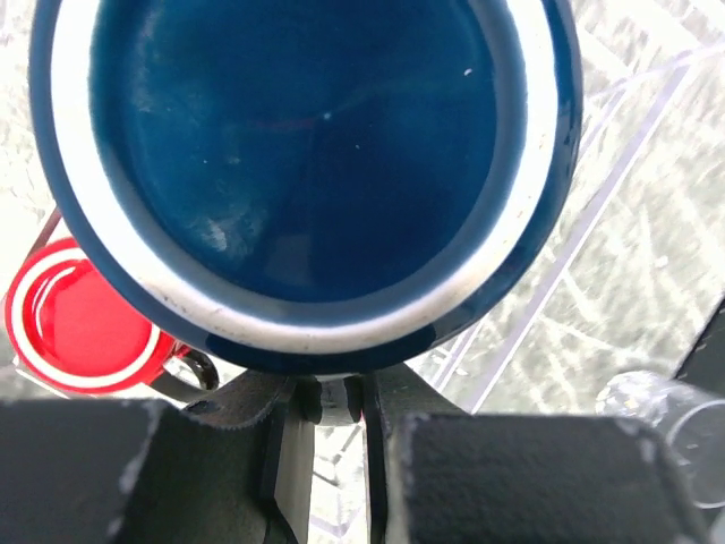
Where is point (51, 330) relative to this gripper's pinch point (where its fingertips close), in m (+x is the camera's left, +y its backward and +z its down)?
(0.147, -0.068, 0.010)

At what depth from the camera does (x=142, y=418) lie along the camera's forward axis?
3.3cm

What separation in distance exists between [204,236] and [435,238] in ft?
0.11

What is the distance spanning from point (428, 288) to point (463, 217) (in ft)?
0.04

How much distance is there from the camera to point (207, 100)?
61mm

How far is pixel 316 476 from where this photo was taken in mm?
381

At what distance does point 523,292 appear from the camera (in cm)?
38.2

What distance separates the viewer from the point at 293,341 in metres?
0.07

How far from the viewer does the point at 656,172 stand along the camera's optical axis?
0.38 m

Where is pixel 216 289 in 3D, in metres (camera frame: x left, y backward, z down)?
(0.021, -0.064, 0.002)

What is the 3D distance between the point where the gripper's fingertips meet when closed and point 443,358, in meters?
0.25

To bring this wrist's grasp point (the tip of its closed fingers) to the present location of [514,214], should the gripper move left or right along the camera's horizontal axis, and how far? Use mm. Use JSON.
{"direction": "right", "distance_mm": 28}

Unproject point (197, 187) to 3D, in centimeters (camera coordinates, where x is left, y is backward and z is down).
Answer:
(2.3, -6.3, -1.2)

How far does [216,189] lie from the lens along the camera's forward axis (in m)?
0.06

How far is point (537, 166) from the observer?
6.2 cm

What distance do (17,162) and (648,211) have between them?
0.51 metres

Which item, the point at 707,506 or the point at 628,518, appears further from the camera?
the point at 707,506

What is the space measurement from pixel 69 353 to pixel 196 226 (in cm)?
20.3

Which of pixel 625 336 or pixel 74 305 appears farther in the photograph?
pixel 625 336

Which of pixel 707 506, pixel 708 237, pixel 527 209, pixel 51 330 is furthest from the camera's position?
pixel 708 237

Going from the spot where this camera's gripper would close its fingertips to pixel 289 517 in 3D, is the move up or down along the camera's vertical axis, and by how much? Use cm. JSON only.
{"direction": "down", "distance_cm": 2.4}

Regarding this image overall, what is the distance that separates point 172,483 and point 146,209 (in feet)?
0.13

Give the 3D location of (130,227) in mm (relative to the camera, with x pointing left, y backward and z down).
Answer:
(32, -61, -7)

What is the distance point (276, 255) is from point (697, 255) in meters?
0.46

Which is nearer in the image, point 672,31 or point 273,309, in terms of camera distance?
point 273,309

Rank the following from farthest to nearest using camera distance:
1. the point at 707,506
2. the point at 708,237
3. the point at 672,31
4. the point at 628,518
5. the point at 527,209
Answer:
1. the point at 708,237
2. the point at 672,31
3. the point at 707,506
4. the point at 527,209
5. the point at 628,518

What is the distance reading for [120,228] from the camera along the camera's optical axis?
0.06m
